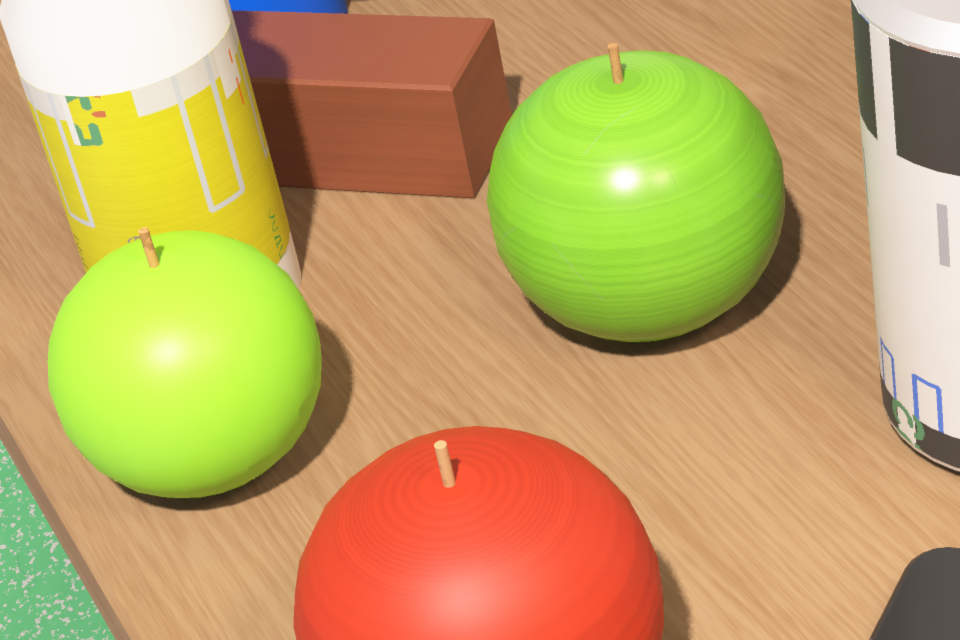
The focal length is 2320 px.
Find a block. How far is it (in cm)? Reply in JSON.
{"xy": [377, 99], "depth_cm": 64.3}
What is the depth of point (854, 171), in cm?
63.6
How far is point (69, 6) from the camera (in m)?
0.560
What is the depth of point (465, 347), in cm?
60.4
